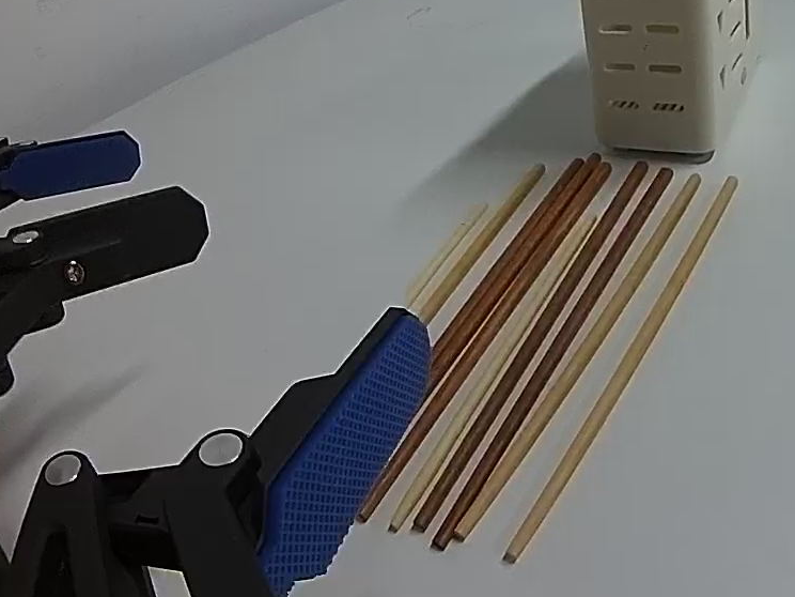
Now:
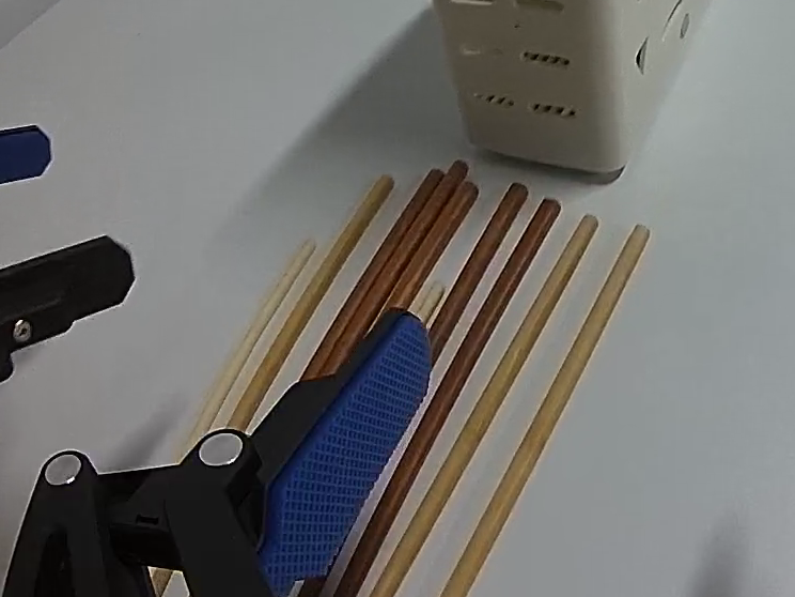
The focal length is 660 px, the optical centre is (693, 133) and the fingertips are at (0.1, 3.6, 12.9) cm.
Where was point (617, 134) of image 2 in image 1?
[711, 123]
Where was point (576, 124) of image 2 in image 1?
[684, 115]
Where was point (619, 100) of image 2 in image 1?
[711, 98]
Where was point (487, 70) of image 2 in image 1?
[621, 81]
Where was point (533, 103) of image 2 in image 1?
[653, 104]
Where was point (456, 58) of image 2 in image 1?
[598, 74]
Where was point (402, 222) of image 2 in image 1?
[555, 190]
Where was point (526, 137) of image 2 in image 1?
[645, 131]
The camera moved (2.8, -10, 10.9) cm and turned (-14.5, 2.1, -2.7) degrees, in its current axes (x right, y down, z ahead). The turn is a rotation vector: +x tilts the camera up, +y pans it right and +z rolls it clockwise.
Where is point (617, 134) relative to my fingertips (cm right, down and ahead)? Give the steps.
Match in image 1: (711, 123)
Lens distortion: small
Without the rotation = (711, 123) rotated by (14.5, -2.1, 2.7) degrees = (691, -48)
Parallax in y = -48 - 134 = -182 px
Pixels from centre = -48 - 133 = -181 px
Depth = (focal length * move down - pixels from centre * move ahead) / parallax = (660 * (-10) - (-181) * 10.9) / (-182) = (-6600 - (-1972.9)) / (-182) = -4627.1 / (-182) = 25.4 cm
Right of the camera = (x - centre x) * depth / focal length = (617 - 693) * 25.4 / 660 = -2.9 cm
Down from the camera = (y - centre y) * depth / focal length = (134 - 133) * 25.4 / 660 = 0.0 cm
Offset = (right, down, depth) - fingertips = (-2.9, 0.0, 25.4) - (0.1, 3.6, 12.9) = (-3.0, -3.6, 12.5) cm
Between the fingers? no
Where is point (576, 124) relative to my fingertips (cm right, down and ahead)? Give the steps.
Match in image 1: (684, 115)
Lens distortion: small
Without the rotation = (684, 115) rotated by (14.5, -2.1, 2.7) degrees = (664, -58)
Parallax in y = -58 - 124 = -182 px
Pixels from centre = -58 - 133 = -191 px
Depth = (focal length * move down - pixels from centre * move ahead) / parallax = (660 * (-10) - (-191) * 10.9) / (-182) = (-6600 - (-2081.9)) / (-182) = -4518.1 / (-182) = 24.8 cm
Right of the camera = (x - centre x) * depth / focal length = (576 - 693) * 24.8 / 660 = -4.4 cm
Down from the camera = (y - centre y) * depth / focal length = (124 - 133) * 24.8 / 660 = -0.3 cm
Offset = (right, down, depth) - fingertips = (-4.4, -0.3, 24.8) - (0.1, 3.6, 12.9) = (-4.5, -3.9, 11.9) cm
Between the fingers? no
